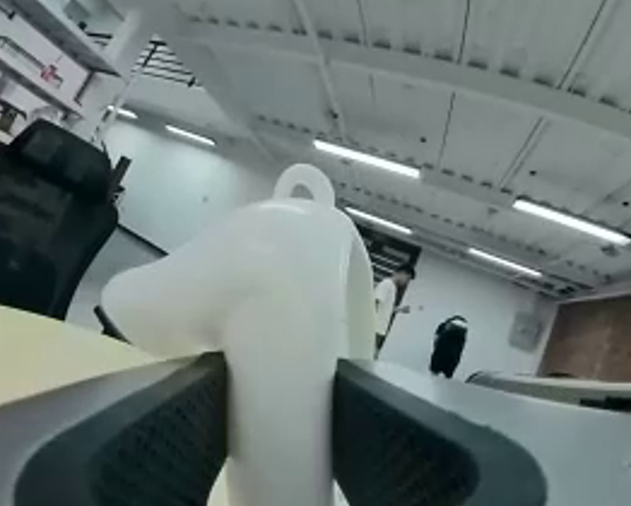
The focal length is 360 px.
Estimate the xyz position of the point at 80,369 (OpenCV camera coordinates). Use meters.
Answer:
(-0.419, 0.232, 0.586)

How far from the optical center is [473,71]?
2.266m

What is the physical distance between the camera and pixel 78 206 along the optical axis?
3.316 feet

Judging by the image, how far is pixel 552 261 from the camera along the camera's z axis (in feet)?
17.425

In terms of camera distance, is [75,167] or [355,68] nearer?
[75,167]

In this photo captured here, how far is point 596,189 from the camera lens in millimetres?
3123

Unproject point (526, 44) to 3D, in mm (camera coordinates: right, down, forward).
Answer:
(1356, -1224, 1881)

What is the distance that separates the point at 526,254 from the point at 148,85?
6545mm

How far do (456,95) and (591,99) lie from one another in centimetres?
102.4

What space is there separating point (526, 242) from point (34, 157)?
19.609ft

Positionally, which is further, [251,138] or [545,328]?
[545,328]

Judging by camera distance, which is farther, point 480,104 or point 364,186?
point 364,186

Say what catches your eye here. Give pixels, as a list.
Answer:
- soap dish (287, 297)

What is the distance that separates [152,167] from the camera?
5355 mm

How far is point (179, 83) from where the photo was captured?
16.053ft

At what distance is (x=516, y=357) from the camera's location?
5.871 metres

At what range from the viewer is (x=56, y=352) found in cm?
58.0

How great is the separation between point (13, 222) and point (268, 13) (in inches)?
100.88
